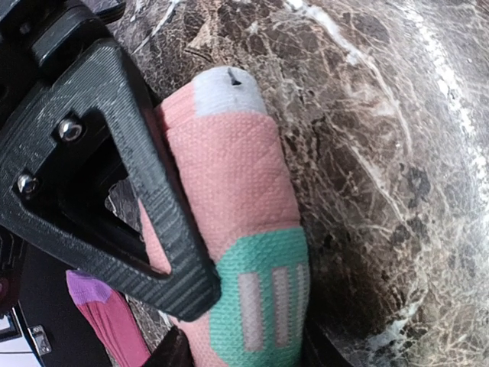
So is the pink sock at (102, 306) left of the fingers, or right of them? left
Forward gap along the gripper's pointing direction between gripper tips and the pink sock at (102, 306) (centimeters)? Leave out the unit. 7.0
